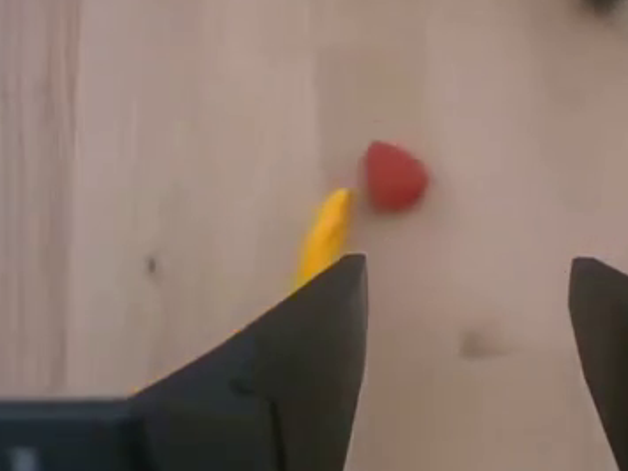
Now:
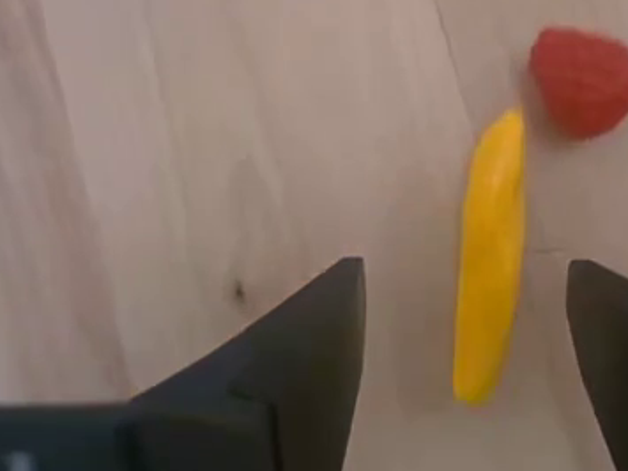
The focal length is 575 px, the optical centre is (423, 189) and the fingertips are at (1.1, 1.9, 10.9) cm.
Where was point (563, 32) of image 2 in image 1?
[384, 144]
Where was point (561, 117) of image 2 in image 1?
[373, 196]
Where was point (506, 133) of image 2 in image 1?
[334, 200]
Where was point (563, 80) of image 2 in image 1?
[375, 173]
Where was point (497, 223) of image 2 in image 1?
[319, 256]
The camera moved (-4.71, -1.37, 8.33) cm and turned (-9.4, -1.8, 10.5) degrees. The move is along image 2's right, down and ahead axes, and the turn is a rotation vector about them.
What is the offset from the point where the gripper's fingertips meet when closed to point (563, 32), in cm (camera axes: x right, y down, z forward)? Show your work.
In image 1: (384, 144)
Lens distortion: small
Corrected for the turn = (384, 144) rotated by (9.4, 1.8, -10.5) degrees = (385, 54)
Parallax in x = 385 - 563 = -178 px
Pixels from centre = 385 - 423 = -38 px
Depth = (focal length · move right - pixels from centre · move ahead) / parallax = (575 · (-4.71) - (-38) · 8.33) / (-178) = (-2708.25 - (-316.54)) / (-178) = -2391.71 / (-178) = 13.4 cm
Right of the camera = (x - centre x) · depth / focal length = (563 - 423) · 13.4 / 575 = 3.3 cm
Down from the camera = (y - centre y) · depth / focal length = (32 - 189) · 13.4 / 575 = -3.7 cm
From the fingertips = (right, down, depth) - fingertips = (3.3, -3.7, 13.4) - (1.1, 1.9, 10.9) = (2.2, -5.6, 2.5) cm
Between the fingers? no
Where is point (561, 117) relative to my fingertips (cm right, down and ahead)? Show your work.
In image 1: (373, 196)
Lens distortion: small
Corrected for the turn = (373, 196) rotated by (9.4, 1.8, -10.5) degrees = (384, 109)
Parallax in x = 384 - 561 = -177 px
Pixels from centre = 384 - 423 = -39 px
Depth = (focal length · move right - pixels from centre · move ahead) / parallax = (575 · (-4.71) - (-39) · 8.33) / (-177) = (-2708.25 - (-324.87)) / (-177) = -2383.38 / (-177) = 13.5 cm
Right of the camera = (x - centre x) · depth / focal length = (561 - 423) · 13.5 / 575 = 3.2 cm
Down from the camera = (y - centre y) · depth / focal length = (117 - 189) · 13.5 / 575 = -1.7 cm
From the fingertips = (right, down, depth) - fingertips = (3.2, -1.7, 13.5) - (1.1, 1.9, 10.9) = (2.1, -3.6, 2.6) cm
Between the fingers? no
